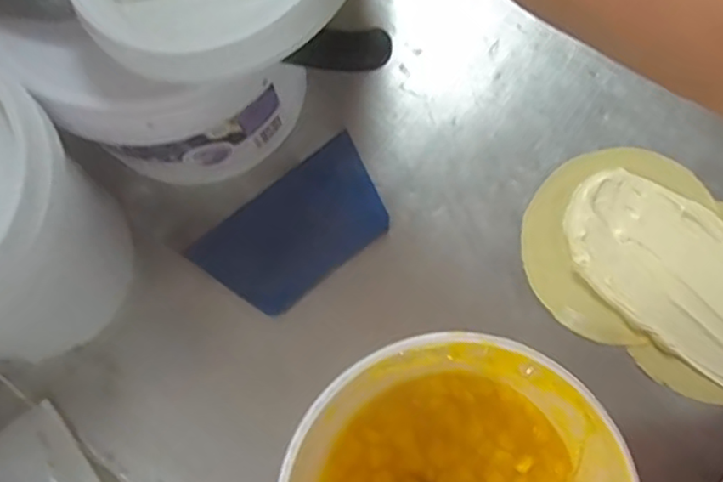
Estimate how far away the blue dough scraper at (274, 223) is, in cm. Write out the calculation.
Opposite edges: (195, 265), (355, 145)
True size ≈ 18.1 cm
Size in pixels = √((355 − 195)² + (265 − 145)²) = 200 px
Focal length ≈ 650 px
Distance from the camera = focal length × true size ÷ size in pixels = 650 × 18.1 ÷ 200 = 58.8 cm
